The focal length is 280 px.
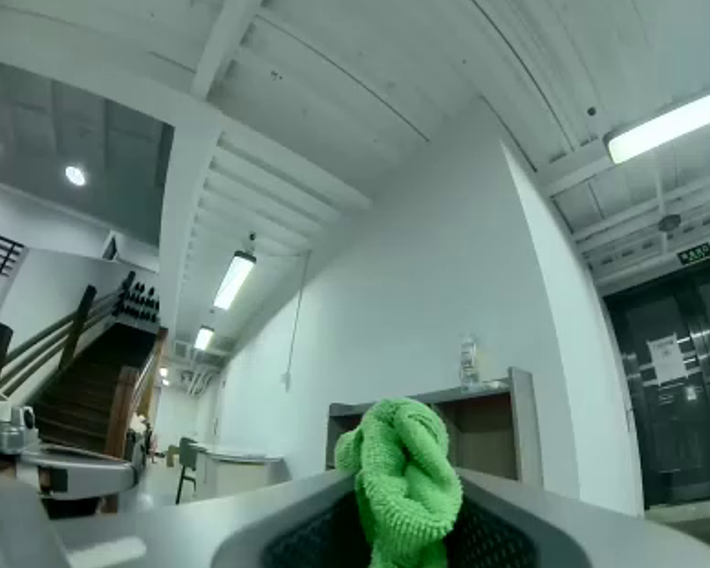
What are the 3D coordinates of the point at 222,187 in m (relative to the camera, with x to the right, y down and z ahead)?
(-1.089, -0.798, 2.232)

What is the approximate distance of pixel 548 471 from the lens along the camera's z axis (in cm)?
46.4

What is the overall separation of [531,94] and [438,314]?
4.840 ft

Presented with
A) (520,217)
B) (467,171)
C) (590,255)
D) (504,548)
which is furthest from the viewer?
(590,255)

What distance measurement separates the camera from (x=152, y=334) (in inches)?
155.38

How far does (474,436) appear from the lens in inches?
26.77

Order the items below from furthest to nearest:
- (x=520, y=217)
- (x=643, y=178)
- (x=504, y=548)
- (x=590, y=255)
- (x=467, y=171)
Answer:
(x=590, y=255) → (x=643, y=178) → (x=467, y=171) → (x=520, y=217) → (x=504, y=548)

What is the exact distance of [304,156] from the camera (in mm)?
1771

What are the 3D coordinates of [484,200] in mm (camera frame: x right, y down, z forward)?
(517, -361, 1061)

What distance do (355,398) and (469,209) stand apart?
100.8 cm

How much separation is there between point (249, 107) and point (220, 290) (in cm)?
181.3

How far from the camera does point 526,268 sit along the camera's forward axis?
0.774 metres

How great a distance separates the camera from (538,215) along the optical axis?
3.430 feet

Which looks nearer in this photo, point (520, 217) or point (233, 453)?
point (520, 217)

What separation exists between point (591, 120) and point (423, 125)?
1.098 metres

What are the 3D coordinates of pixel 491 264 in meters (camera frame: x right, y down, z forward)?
(0.473, -0.080, 0.900)

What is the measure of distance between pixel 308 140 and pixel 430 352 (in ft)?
5.224

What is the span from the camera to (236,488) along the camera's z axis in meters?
1.229

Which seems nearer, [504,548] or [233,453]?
[504,548]

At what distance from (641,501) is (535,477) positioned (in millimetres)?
2798

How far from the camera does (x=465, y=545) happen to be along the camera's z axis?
5.5cm

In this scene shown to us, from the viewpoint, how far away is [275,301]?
3237 millimetres

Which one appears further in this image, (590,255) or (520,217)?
(590,255)
